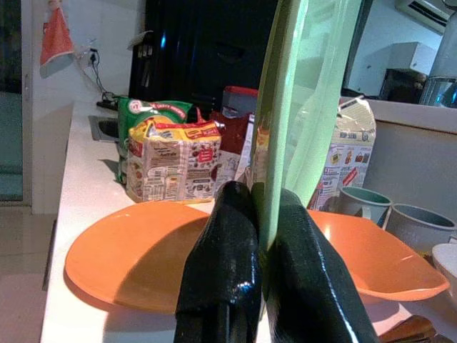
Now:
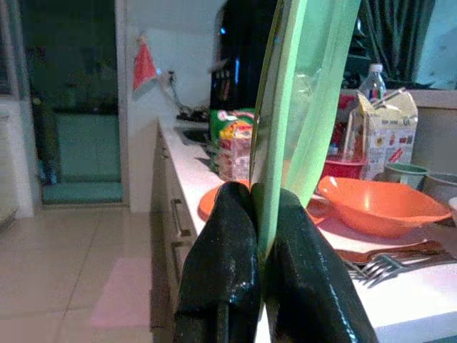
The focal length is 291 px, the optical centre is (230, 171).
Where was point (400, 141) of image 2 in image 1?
[356, 159]
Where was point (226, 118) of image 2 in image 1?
[141, 110]
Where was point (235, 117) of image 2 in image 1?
[154, 110]
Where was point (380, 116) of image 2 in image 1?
[339, 128]
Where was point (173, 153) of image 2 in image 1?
[72, 150]
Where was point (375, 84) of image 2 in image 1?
hidden
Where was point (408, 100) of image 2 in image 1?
[366, 111]
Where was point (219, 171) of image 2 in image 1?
[127, 183]
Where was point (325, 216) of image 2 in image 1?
hidden
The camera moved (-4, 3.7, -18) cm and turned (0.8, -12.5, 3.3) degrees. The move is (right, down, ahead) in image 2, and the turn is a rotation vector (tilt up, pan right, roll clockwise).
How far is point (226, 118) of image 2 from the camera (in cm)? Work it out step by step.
Match in image 1: (141, 110)
Lens distortion: small
With the camera's turn undone = (141, 110) rotated by (-0.8, 12.5, -3.3) degrees = (204, 120)
Disparity in x = 204 - 226 = -22 px
Pixels from centre = 204 - 230 = -26 px
Depth = (focal length * move right - pixels from centre * move ahead) / disparity = (291 * (-4) - (-26) * (-18)) / (-22) = (-1164 - 468) / (-22) = -1632 / (-22) = 74.2 cm
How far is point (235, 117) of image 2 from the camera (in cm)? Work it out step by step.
Match in image 1: (154, 110)
Lens distortion: small
With the camera's turn undone = (154, 110) rotated by (-0.8, 12.5, -3.3) degrees = (216, 119)
Disparity in x = 216 - 235 = -19 px
Pixels from centre = 216 - 230 = -14 px
Depth = (focal length * move right - pixels from centre * move ahead) / disparity = (291 * (-4) - (-14) * (-18)) / (-19) = (-1164 - 252) / (-19) = -1416 / (-19) = 74.5 cm
